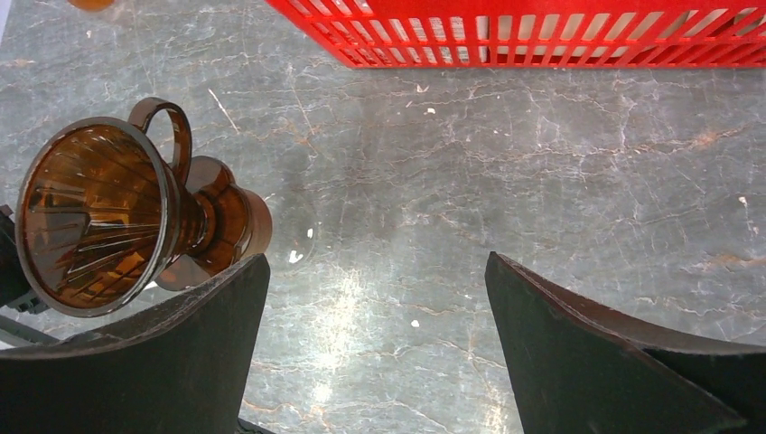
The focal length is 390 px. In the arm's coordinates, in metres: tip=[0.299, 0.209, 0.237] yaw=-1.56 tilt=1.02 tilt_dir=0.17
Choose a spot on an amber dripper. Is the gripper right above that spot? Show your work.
Amber dripper: at (131, 221)
Going straight down, the gripper lands at: (438, 262)
Offset right in the image ≈ -0.185 m
Offset up in the image ≈ 0.029 m
Image right, in the arm's axes = (cos(yaw), sin(yaw)) = (cos(-1.56), sin(-1.56)) = (0.011, -1.000)
Image up, in the arm's axes = (-sin(yaw), cos(yaw)) = (1.000, 0.011)
Move = offset right × image right + offset up × image up = -0.185 × (0.011, -1.000) + 0.029 × (1.000, 0.011) = (0.027, 0.185) m
New position = tip + move = (0.299, 0.209) + (0.027, 0.185) = (0.326, 0.394) m
Length of the move = √(0.027² + 0.185²) = 0.187 m
Lined up (within 0.02 m)? 0.187 ≥ 0.02, so no
